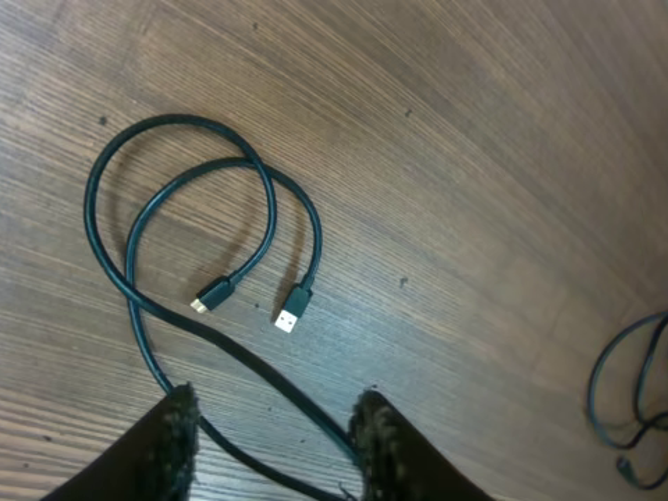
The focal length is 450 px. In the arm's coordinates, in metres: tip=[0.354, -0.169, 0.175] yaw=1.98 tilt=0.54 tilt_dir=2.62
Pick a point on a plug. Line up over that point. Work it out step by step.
Plug: at (299, 297)
Where the gripper would land: (140, 267)
Offset right in the picture ~ 0.101 m
Offset up in the picture ~ -0.025 m
Picture right, in the arm's axes = (cos(yaw), sin(yaw)) = (cos(1.98), sin(1.98)) = (-0.398, 0.917)
Picture up, in the arm's axes = (-sin(yaw), cos(yaw)) = (-0.917, -0.398)
Move = offset right * picture right + offset up * picture up = 0.101 * (-0.398, 0.917) + (-0.025) * (-0.917, -0.398) = (-0.017, 0.103) m
Target = tip + move = (0.354, -0.169) + (-0.017, 0.103) = (0.337, -0.066) m
Distance to move = sqrt((-0.017)**2 + 0.103**2) = 0.104 m
Lined up to begin with (within 0.02 m)? 0.104 >= 0.02, so no
